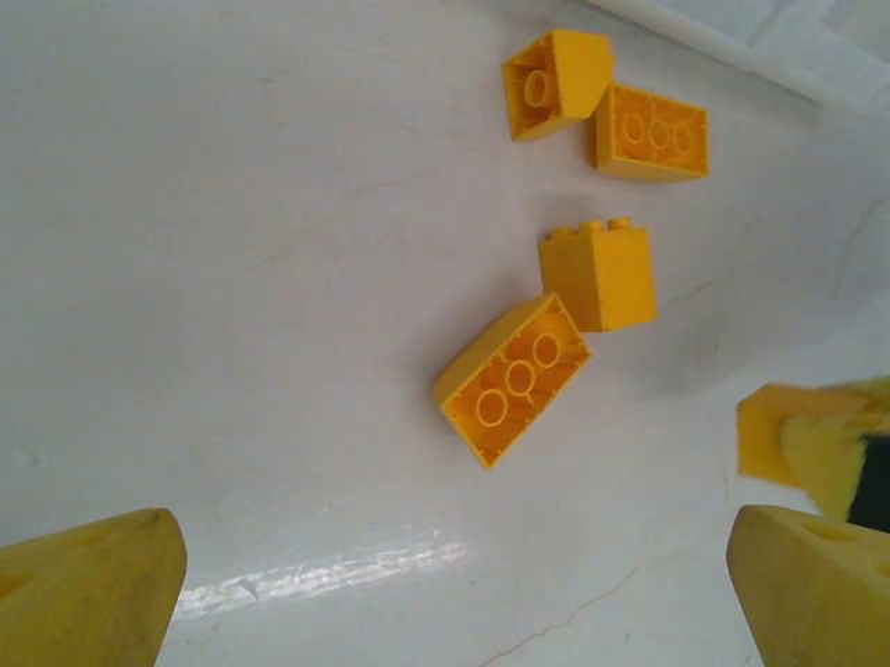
<question>Does a 7 centimetres opening suffice to grasp the tilted brick at 555,84 across its width?</question>
<answer>Yes.</answer>
<question>Now find how far the flat brick at 650,131 is from the tilted brick at 555,84. Answer in centimeters. Answer in a sentence.</question>
<answer>The tilted brick at 555,84 and the flat brick at 650,131 sit about 6.1 centimetres from each other.</answer>
<question>The flat brick at 650,131 or the tilted brick at 555,84: which one is farther away from the camera? Answer in a sentence.</question>
<answer>Between the flat brick at 650,131 and the tilted brick at 555,84, the greater distance from the camera belongs to the flat brick.</answer>
